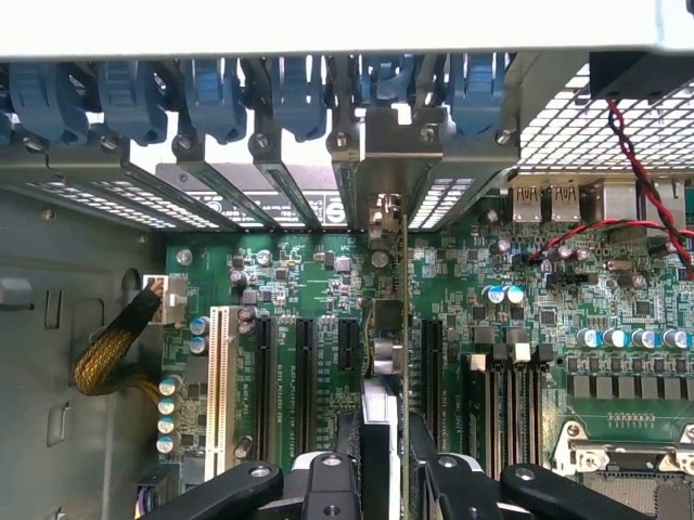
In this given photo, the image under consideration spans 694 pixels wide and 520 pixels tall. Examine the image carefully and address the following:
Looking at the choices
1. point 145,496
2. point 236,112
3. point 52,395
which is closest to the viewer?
point 236,112

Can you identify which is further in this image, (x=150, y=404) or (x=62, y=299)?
(x=150, y=404)

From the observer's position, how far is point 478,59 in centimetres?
9.1

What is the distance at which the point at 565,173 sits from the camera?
18.2cm

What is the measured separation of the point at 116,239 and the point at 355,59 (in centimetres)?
14.5

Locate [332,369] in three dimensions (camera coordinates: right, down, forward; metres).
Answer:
(-0.007, 0.052, 0.213)

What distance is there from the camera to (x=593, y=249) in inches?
8.29

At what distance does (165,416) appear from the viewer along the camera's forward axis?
8.23 inches

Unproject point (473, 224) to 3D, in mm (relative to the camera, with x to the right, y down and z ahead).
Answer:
(64, -20, 215)

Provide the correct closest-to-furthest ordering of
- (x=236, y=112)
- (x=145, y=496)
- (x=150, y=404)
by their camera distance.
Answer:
(x=236, y=112)
(x=145, y=496)
(x=150, y=404)

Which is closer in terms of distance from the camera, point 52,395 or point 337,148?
point 337,148

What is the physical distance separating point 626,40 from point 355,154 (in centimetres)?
6.0

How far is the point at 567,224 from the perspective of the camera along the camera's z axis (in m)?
0.210

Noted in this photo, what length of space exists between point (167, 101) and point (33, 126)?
0.105 ft

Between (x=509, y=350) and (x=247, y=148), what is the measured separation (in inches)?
5.80

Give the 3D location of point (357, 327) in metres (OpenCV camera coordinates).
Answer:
(0.005, 0.030, 0.207)

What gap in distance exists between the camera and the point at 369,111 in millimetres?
108

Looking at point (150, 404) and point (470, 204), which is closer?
point (470, 204)

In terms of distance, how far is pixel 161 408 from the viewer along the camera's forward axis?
20.8 centimetres

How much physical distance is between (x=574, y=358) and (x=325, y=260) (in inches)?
5.15

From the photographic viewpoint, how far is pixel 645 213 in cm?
18.3

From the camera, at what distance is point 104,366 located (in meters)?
0.150
